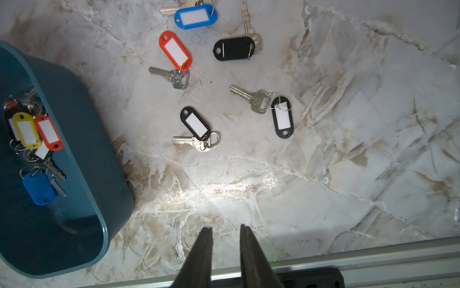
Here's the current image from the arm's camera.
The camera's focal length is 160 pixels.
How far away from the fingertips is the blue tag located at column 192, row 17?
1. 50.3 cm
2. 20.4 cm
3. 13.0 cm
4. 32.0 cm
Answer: 2
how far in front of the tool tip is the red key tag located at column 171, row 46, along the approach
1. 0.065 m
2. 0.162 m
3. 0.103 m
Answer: 2
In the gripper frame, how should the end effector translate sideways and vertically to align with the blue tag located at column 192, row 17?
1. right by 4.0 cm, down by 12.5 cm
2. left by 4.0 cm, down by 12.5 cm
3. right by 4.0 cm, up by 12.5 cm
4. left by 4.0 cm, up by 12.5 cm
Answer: 4
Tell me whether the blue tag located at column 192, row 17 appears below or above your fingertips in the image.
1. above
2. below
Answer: 1
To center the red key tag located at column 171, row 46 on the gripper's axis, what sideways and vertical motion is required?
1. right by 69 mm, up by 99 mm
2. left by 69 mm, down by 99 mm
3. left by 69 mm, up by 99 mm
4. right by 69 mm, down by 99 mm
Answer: 3
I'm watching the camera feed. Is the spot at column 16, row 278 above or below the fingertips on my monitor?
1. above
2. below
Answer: 2
